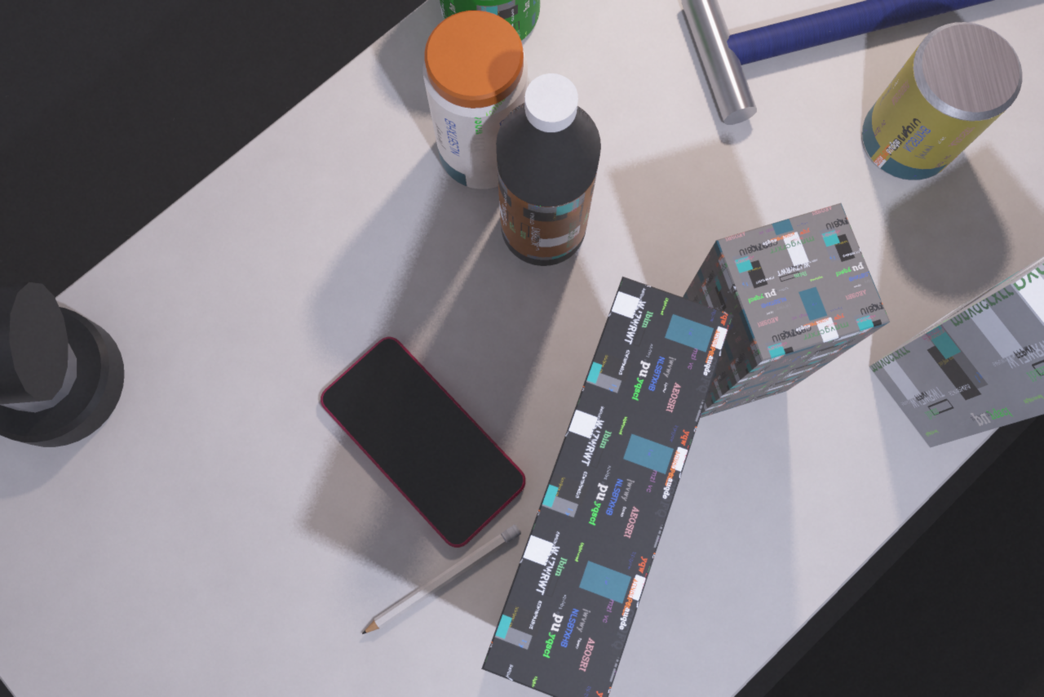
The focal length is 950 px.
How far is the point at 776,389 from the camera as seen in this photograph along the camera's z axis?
0.674 m

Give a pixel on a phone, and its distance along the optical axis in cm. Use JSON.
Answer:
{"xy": [423, 441], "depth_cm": 69.2}

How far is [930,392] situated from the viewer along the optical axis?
0.651 metres

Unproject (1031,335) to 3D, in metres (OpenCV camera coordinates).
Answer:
(0.275, -0.007, 0.515)

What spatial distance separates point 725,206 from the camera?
2.432ft

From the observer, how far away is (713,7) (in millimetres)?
751

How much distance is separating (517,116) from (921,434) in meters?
0.379

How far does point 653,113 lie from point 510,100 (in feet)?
0.589

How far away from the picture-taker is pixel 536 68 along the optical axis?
0.768 meters

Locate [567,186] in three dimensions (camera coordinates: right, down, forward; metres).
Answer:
(0.028, -0.100, 0.588)

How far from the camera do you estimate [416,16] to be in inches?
30.65

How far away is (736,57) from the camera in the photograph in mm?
746

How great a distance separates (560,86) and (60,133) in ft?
4.752

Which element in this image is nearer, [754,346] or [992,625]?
[754,346]

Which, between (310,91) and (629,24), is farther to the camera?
(310,91)

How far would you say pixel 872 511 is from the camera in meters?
0.688

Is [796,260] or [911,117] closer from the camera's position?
[796,260]

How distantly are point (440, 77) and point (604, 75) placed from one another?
0.674 feet

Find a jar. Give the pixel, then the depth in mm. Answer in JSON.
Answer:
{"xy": [473, 91], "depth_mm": 603}
